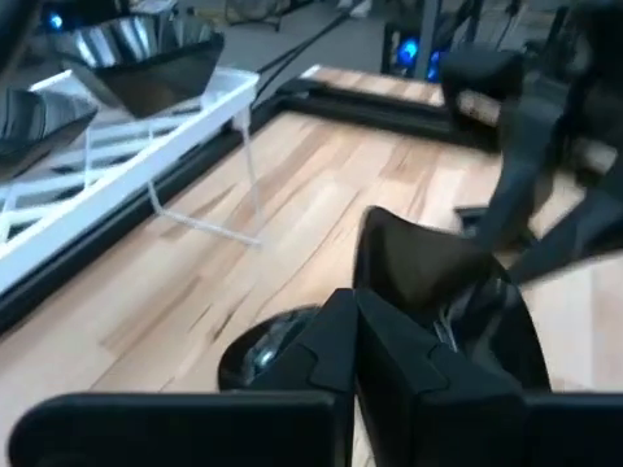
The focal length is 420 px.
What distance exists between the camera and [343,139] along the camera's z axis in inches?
21.80

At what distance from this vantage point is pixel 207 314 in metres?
0.335

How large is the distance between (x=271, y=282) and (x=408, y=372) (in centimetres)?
30.0

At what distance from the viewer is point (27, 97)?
0.729ft

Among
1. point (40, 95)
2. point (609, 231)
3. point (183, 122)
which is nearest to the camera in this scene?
point (609, 231)

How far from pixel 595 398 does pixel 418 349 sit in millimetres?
37

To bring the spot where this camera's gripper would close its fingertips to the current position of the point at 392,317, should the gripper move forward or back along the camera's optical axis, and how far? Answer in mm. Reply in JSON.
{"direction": "back", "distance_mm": 23}

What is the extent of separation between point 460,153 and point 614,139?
13.74 inches

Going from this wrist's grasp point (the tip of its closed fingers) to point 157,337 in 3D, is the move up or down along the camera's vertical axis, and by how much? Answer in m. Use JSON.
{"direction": "down", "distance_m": 0.059}

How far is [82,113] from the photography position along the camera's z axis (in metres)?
0.223

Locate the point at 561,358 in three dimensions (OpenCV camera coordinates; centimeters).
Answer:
(18.0, 9.0, 29.7)

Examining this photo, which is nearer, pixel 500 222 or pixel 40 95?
pixel 500 222

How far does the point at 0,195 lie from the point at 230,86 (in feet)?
0.506

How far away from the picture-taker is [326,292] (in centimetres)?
35.0

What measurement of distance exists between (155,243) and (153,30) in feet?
0.612

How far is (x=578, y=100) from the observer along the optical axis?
17.9 centimetres

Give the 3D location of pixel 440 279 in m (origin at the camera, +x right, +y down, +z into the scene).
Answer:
(0.044, 0.016, 0.143)

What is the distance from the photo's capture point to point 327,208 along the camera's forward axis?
43.9 centimetres

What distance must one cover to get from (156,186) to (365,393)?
16.04 inches

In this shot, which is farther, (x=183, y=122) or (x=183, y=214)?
(x=183, y=214)

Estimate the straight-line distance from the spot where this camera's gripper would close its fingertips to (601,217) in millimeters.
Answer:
117

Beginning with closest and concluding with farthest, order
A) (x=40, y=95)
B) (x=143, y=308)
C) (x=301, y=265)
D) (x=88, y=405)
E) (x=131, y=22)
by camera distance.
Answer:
(x=88, y=405) → (x=40, y=95) → (x=131, y=22) → (x=143, y=308) → (x=301, y=265)

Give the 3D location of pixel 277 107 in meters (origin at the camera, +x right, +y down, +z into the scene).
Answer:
(-0.050, -0.183, 0.611)

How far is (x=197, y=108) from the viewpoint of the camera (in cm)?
29.2

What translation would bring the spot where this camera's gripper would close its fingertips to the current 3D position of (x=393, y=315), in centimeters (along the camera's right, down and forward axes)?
(0.6, -0.3, -2.2)

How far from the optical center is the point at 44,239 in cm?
17.8

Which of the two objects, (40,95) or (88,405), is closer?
(88,405)
